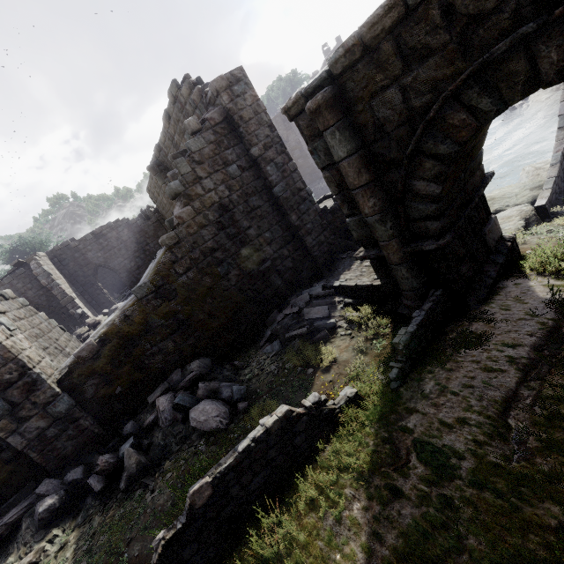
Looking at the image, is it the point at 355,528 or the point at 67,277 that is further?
the point at 67,277

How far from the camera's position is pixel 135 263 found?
83.7 feet

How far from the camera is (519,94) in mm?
3588

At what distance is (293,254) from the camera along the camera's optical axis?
1062 centimetres

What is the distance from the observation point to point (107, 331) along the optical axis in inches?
304

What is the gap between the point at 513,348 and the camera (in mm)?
4605

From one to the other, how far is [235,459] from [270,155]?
29.3ft

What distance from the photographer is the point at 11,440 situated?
21.3 ft

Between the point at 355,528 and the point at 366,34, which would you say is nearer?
the point at 355,528

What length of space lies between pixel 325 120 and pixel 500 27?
8.52 feet

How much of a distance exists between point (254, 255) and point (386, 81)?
641 cm

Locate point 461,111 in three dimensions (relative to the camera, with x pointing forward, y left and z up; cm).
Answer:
(408, -260, 247)

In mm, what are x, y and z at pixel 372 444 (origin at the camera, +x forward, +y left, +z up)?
(4105, -1315, -2367)

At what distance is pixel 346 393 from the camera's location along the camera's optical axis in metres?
5.06

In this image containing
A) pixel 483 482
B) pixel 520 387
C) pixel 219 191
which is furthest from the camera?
pixel 219 191

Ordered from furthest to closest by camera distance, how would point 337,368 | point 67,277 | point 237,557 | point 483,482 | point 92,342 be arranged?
point 67,277
point 92,342
point 337,368
point 237,557
point 483,482

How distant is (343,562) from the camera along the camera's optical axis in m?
3.05

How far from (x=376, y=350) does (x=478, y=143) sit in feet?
16.0

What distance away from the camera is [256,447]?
4.22 m

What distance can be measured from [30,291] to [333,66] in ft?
89.0

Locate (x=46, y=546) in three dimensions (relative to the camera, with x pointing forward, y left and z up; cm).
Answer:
(552, 461, -518)

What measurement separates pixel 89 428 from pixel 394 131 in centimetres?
968

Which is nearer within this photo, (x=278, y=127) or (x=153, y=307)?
(x=153, y=307)
